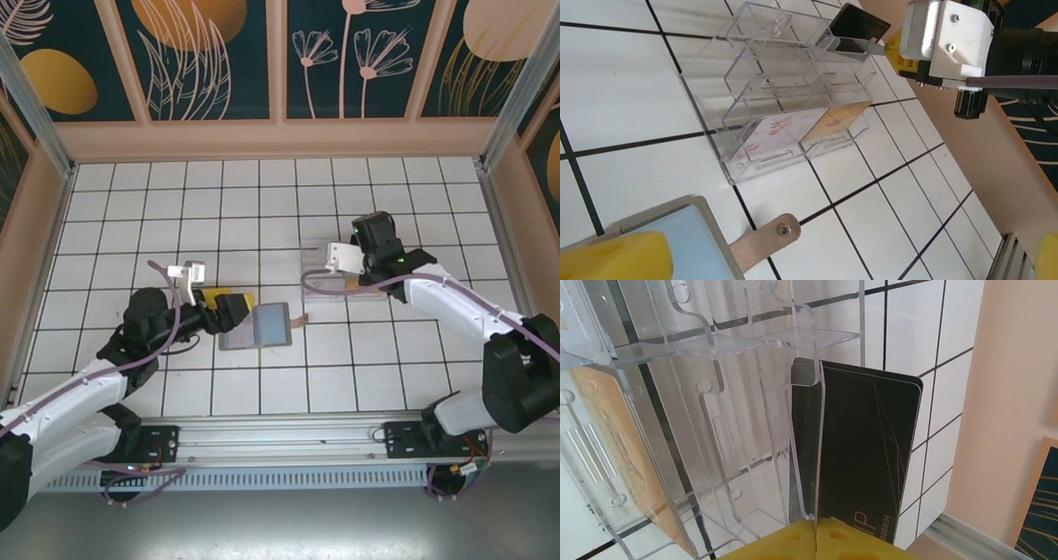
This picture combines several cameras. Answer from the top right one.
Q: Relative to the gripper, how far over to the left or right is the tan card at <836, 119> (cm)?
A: left by 1.5 centimetres
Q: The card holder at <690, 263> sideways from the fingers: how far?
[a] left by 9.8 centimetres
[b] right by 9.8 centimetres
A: [a]
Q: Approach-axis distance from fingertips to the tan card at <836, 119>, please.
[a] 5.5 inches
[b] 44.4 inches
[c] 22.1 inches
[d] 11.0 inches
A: [d]
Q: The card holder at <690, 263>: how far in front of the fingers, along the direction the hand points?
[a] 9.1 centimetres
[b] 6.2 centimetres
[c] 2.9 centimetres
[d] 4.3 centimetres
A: [a]
